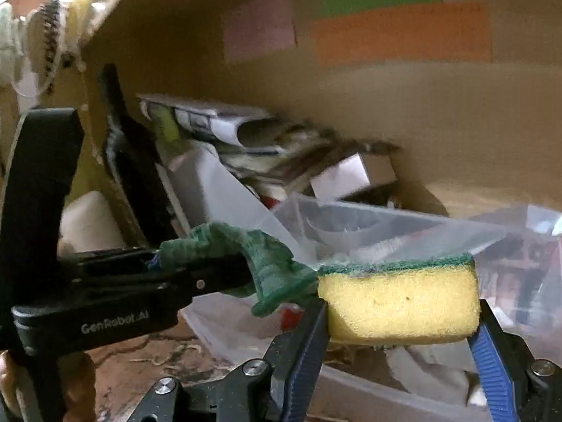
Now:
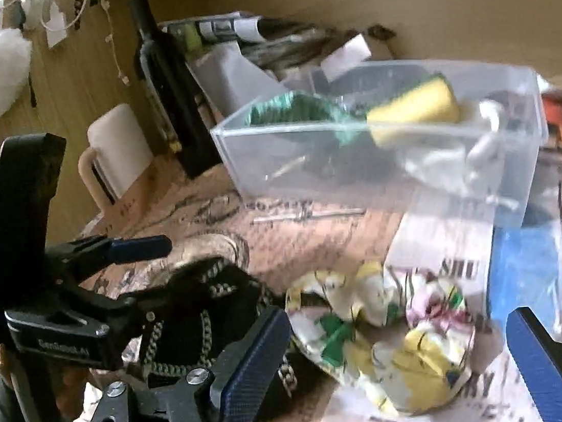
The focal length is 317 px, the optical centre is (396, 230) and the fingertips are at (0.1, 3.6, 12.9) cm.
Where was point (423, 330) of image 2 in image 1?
out of view
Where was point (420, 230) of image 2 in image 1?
out of view
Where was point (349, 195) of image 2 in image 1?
[333, 394]
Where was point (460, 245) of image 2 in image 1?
out of view
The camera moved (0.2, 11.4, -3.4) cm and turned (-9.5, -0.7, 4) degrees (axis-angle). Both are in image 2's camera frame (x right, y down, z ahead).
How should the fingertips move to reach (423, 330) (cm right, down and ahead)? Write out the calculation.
Match in image 1: out of view, so can't triangulate
Depth ≈ 13.5 cm
Right of the camera ≈ 1.2 cm
Down from the camera ≈ 4.5 cm
From the fingertips = (right, down, depth) − fingertips = (1.2, 4.5, 13.5) − (0.1, 3.6, 12.9) = (1.1, 0.9, 0.6) cm
Between the fingers? yes
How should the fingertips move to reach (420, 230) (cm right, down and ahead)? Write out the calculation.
Match in image 1: out of view, so can't triangulate
Depth ≈ 21.3 cm
Right of the camera = (x − centre x) × depth ÷ focal length = (420 − 396) × 21.3 ÷ 317 = 1.6 cm
Down from the camera = (y − centre y) × depth ÷ focal length = (230 − 230) × 21.3 ÷ 317 = 0.0 cm
From the fingertips = (right, down, depth) − fingertips = (1.6, 0.0, 21.3) − (0.1, 3.6, 12.9) = (1.5, -3.6, 8.4) cm
Between the fingers? no
